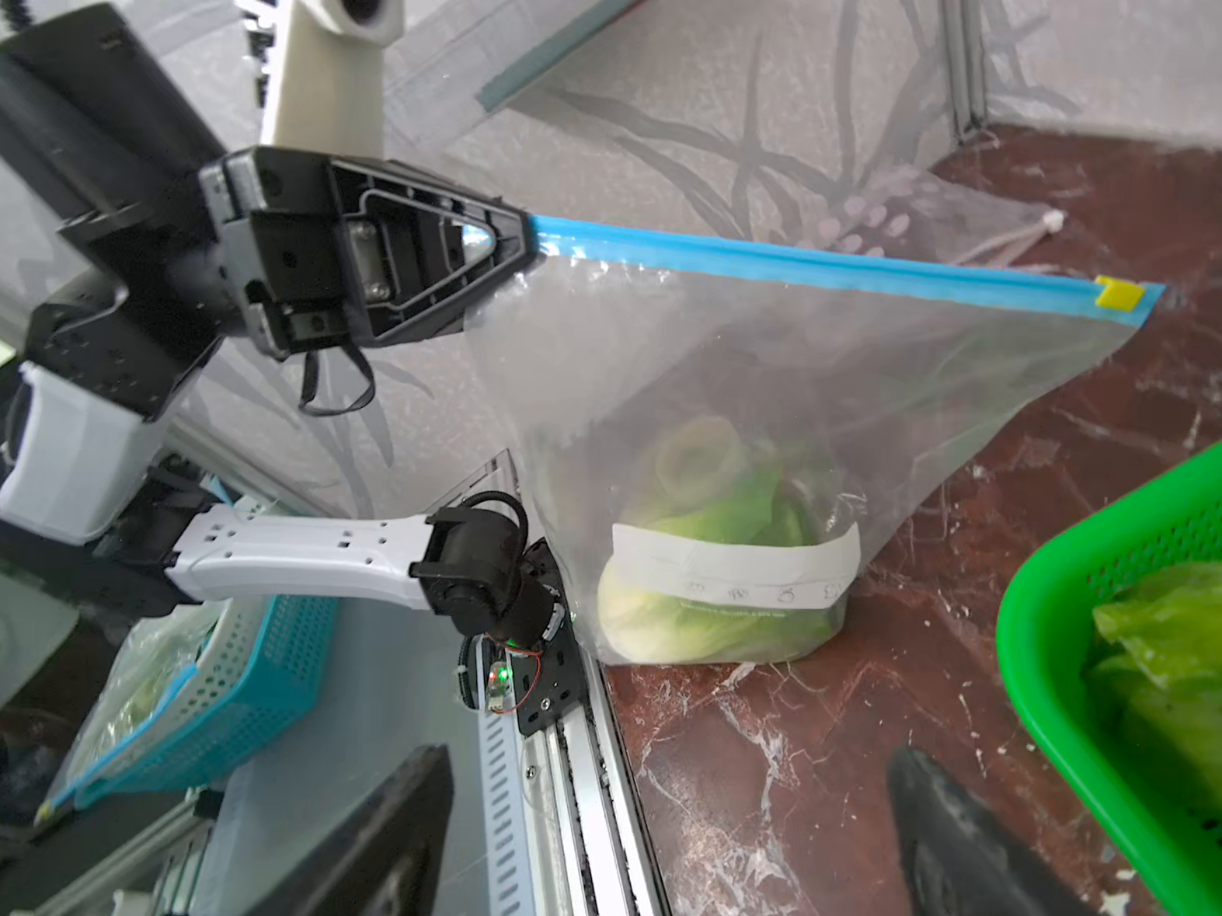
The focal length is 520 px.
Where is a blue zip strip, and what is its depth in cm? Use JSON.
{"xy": [569, 238], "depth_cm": 19.2}
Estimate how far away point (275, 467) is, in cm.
68.9
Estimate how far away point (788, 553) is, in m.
0.28
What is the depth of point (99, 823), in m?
0.66
